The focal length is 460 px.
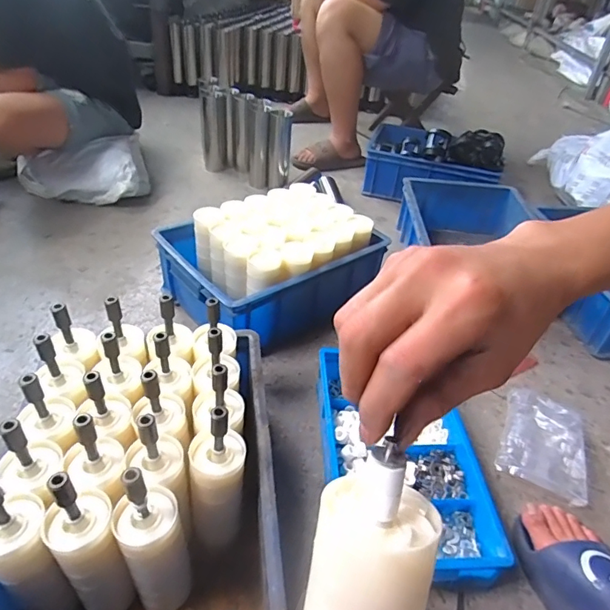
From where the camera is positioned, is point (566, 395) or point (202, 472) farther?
point (566, 395)

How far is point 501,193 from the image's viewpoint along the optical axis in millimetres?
1279

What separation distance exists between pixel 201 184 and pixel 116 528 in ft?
3.92

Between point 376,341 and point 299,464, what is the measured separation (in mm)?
536

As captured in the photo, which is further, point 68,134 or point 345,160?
point 345,160

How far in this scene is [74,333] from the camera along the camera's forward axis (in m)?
0.63

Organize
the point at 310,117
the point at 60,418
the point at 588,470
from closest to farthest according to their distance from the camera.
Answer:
the point at 60,418
the point at 588,470
the point at 310,117

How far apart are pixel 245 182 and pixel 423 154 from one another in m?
0.56

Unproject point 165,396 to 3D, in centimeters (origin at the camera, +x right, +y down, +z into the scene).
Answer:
(-16.8, 11.1, 55.7)

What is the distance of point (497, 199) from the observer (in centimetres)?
129.2

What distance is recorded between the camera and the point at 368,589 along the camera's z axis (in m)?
0.21

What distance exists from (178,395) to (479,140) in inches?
49.62

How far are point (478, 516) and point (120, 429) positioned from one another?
18.13 inches

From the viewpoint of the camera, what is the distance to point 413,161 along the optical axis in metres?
1.39

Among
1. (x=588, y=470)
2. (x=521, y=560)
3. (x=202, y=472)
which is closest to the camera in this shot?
(x=202, y=472)

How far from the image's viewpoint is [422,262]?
0.22 m

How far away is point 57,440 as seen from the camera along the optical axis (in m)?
0.50

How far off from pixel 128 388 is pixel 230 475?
174mm

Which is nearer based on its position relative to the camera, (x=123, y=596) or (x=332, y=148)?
(x=123, y=596)

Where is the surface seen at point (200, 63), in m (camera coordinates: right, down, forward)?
(-0.482, -1.110, 2.128)

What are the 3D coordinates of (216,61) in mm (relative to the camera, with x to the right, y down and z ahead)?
(-410, -1123, 2131)

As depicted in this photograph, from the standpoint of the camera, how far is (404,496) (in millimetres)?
248

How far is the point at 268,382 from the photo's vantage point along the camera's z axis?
82.1 cm
